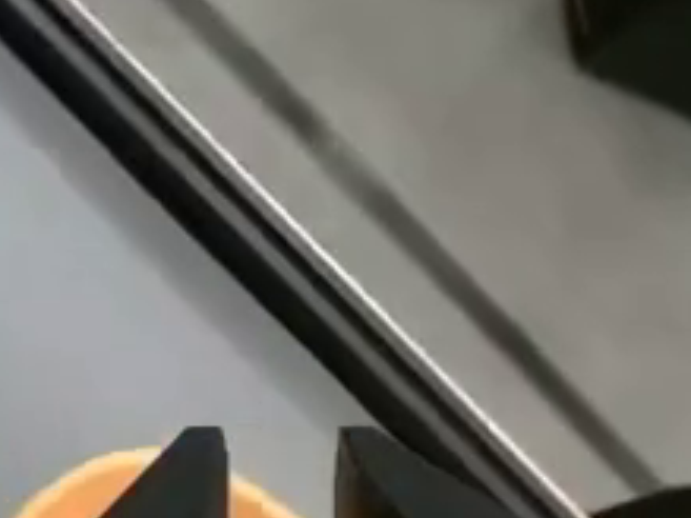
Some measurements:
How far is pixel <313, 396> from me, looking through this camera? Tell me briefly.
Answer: Approximately 32 cm.
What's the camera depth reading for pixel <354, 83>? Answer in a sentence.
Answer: The depth is 185 cm.
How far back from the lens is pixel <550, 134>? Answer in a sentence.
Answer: It's 213 cm away.
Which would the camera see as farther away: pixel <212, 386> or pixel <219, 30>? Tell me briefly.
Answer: Pixel <219, 30>.
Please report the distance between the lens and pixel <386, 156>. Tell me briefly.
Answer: 180 cm.
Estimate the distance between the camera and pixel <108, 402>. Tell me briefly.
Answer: 28 cm from the camera.
